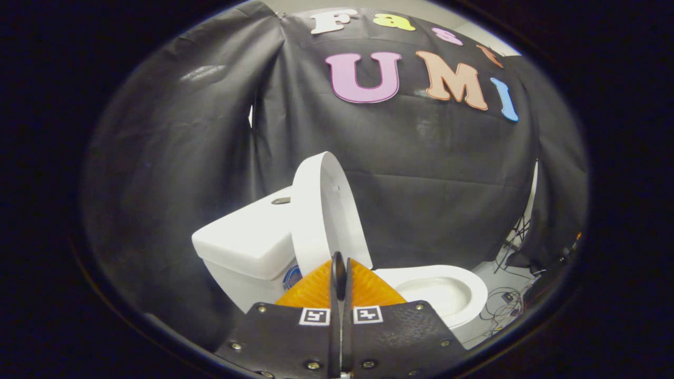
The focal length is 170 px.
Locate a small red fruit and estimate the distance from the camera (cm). not in frame
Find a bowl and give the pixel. (447, 292)
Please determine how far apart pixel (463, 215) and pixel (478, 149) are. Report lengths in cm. 35.7 centimetres
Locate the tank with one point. (247, 242)
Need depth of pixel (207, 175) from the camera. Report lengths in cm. 43.8 centimetres
